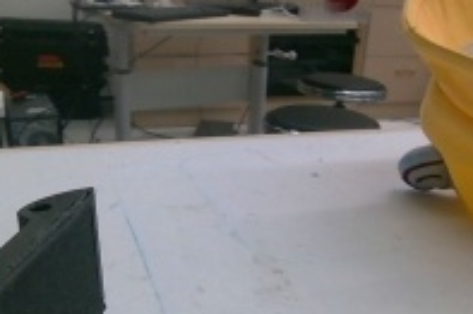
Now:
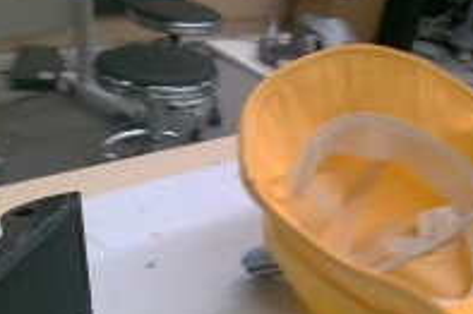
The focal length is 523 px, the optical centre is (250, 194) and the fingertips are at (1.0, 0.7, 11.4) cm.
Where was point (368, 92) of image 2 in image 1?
out of view
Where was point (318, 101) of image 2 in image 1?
out of view
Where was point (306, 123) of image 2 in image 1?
[464, 30]
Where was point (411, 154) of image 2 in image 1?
out of view
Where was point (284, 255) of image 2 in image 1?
[440, 120]
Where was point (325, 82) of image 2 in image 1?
out of view
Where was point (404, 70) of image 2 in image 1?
out of view
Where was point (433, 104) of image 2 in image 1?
out of view
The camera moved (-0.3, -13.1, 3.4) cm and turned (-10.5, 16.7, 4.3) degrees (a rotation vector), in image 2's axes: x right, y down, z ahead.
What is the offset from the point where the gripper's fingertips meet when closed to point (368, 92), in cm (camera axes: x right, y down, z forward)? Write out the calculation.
In image 1: out of view, so can't triangulate
Depth by eye ≈ 32.3 cm
Right of the camera = (x - centre x) · depth / focal length = (368 - 250) · 32.3 / 523 = 7.3 cm
Down from the camera = (y - centre y) · depth / focal length = (92 - 194) · 32.3 / 523 = -6.3 cm
From the fingertips = (right, down, depth) - fingertips = (7.3, -6.3, 32.3) - (1.0, 0.7, 11.4) = (6.3, -7.0, 20.9) cm
Would the fingertips close on that exact spot? no
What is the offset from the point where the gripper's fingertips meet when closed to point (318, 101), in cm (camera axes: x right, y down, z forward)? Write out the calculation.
In image 1: out of view, so can't triangulate
Depth by eye ≈ 29.8 cm
Right of the camera = (x - centre x) · depth / focal length = (318 - 250) · 29.8 / 523 = 3.9 cm
Down from the camera = (y - centre y) · depth / focal length = (101 - 194) · 29.8 / 523 = -5.3 cm
From the fingertips = (right, down, depth) - fingertips = (3.9, -5.3, 29.8) - (1.0, 0.7, 11.4) = (2.9, -6.0, 18.4) cm
Would the fingertips close on that exact spot? no
